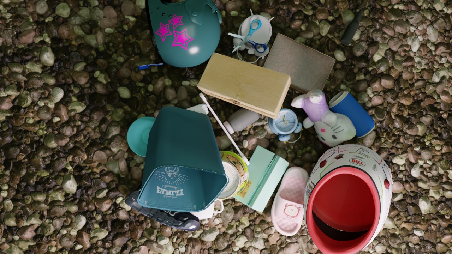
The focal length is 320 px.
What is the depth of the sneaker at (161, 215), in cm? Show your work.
Opposite edges: (130, 192), (197, 229)
Actual span parallel to the image plane ≈ 22.5 cm
Span in the image = √((197 − 130)² + (229 − 192)²) = 77 px
Depth = focal length × actual span ÷ span in the image = 320 × 22.5 ÷ 77 = 93.5 cm
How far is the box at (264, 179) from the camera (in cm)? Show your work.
Opposite edges: (274, 153), (245, 205)
Actual span parallel to the image plane ≈ 19.0 cm
Span in the image = √((274 − 245)² + (205 − 153)²) = 60 px
Depth = focal length × actual span ÷ span in the image = 320 × 19.0 ÷ 60 = 101.3 cm
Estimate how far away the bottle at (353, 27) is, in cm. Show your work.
Opposite edges: (361, 9), (343, 44)
Actual span parallel to the image plane ≈ 13.0 cm
Span in the image = √((361 − 343)² + (44 − 9)²) = 39 px
Depth = focal length × actual span ÷ span in the image = 320 × 13.0 ÷ 39 = 106.7 cm
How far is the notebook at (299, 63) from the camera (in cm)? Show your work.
Opposite edges: (269, 52), (327, 80)
Actual span parallel to the image plane ≈ 20.7 cm
Span in the image = √((327 − 269)² + (80 − 52)²) = 64 px
Depth = focal length × actual span ÷ span in the image = 320 × 20.7 ÷ 64 = 103.5 cm
